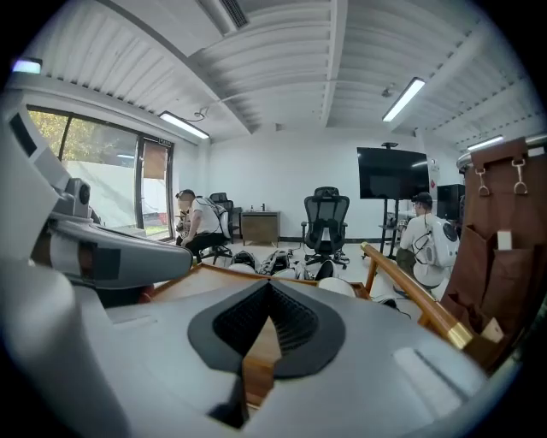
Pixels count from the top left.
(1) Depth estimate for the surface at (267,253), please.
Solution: 230.9 cm.
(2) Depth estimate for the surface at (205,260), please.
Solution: 183.5 cm.
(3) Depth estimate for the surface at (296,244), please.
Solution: 275.9 cm.
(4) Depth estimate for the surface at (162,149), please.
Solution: 245.9 cm.
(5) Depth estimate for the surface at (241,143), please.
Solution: 300.1 cm.
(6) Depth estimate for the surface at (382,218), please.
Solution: 234.5 cm.
